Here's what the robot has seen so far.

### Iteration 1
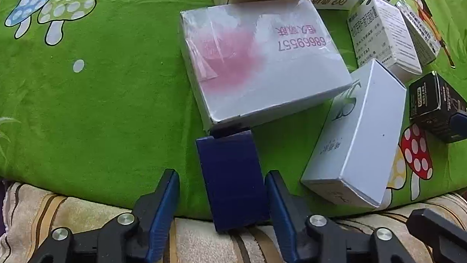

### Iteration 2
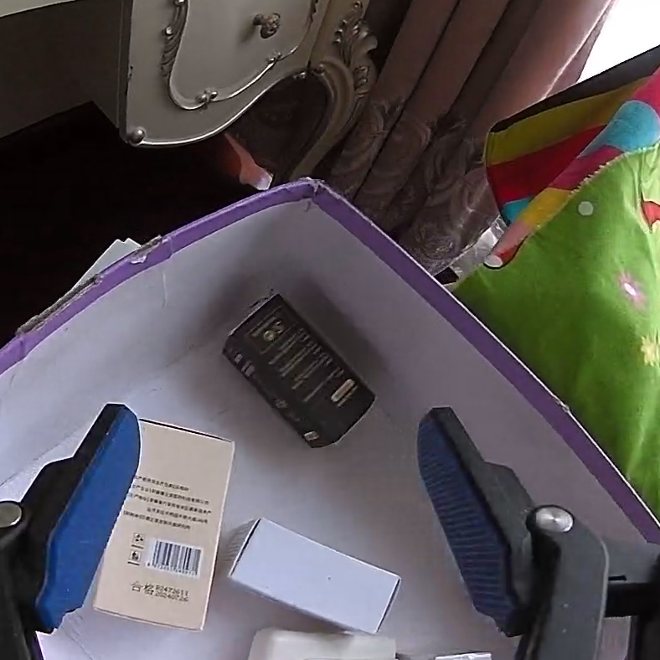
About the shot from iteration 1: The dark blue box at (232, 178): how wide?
2.8 cm

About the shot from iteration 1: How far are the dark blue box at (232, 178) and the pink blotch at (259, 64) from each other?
5.8 cm

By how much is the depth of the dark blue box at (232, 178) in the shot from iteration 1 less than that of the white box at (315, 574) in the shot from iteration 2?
11.5 cm

